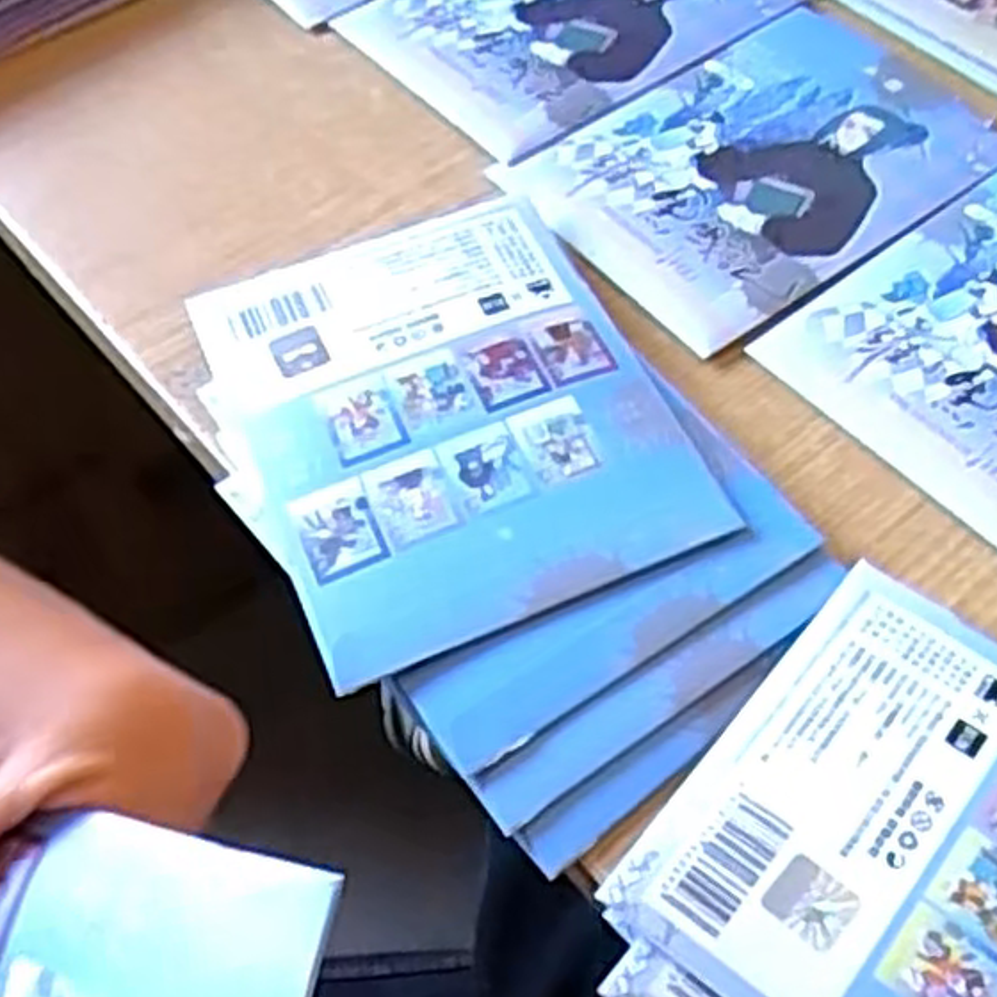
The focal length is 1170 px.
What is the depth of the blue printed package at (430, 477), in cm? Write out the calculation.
Endpoints: (249, 526), (643, 360)
Actual size ≈ 11.8 cm
Size in the image = √((643 − 249)² + (526 − 360)²) = 428 px
Distance from the camera = focal length × actual size ÷ size in the image = 1170 × 11.8 ÷ 428 = 32.3 cm
